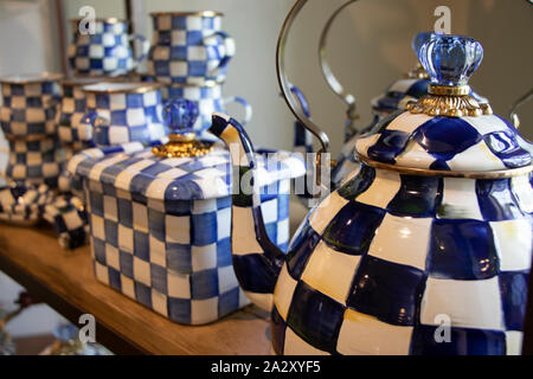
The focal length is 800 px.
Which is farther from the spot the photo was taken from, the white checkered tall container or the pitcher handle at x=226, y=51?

The pitcher handle is further.

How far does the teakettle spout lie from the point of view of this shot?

Its depth is about 59.2 centimeters.

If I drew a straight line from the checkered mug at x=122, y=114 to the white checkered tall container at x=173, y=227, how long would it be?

Roughly 19.6 centimeters in a straight line.

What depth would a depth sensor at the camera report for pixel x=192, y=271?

Its depth is about 68.8 centimeters.

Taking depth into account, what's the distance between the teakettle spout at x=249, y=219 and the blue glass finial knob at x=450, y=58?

Around 18.7 centimeters.

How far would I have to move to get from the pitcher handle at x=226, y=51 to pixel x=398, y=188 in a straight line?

Close to 45.3 centimeters.

